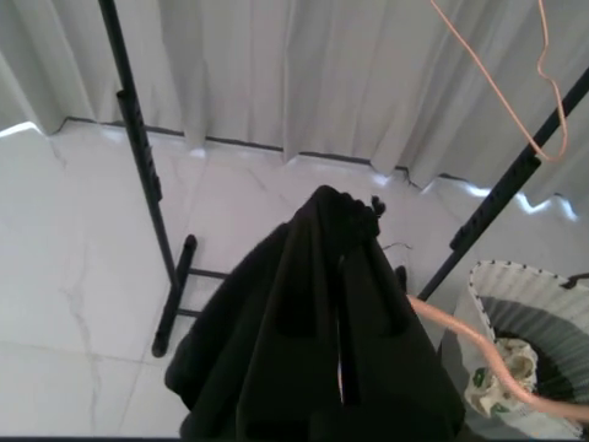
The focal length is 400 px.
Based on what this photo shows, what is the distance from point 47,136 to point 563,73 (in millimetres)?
1847

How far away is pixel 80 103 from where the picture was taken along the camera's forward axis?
61.71 inches

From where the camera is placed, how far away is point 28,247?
1.279 m

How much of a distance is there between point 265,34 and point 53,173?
92.3 cm

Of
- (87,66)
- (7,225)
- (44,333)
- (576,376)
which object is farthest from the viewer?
(87,66)

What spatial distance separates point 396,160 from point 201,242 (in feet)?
2.693

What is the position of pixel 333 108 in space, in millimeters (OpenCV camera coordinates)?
(148, -424, 1512)

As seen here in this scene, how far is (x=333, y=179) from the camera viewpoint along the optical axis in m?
1.608

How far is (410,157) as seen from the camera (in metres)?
1.612

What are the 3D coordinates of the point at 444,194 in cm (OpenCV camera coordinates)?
(62.3, -10.9, 165.2)

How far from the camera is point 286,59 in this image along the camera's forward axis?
130.3 centimetres

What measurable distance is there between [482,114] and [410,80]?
0.294 metres

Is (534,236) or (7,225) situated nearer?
(7,225)

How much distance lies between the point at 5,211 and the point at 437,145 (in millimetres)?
1540

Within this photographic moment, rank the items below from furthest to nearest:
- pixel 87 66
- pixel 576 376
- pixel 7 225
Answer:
pixel 87 66, pixel 7 225, pixel 576 376

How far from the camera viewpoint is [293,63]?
133.7cm

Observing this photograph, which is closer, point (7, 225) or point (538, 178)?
point (7, 225)

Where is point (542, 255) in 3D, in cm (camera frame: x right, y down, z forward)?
(95.0, 13.4, 152.0)

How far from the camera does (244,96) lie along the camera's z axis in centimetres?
150.5

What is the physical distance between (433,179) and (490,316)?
74.0cm

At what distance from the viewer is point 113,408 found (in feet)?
3.418

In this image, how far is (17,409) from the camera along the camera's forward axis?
1010 millimetres

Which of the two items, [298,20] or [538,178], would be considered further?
[538,178]
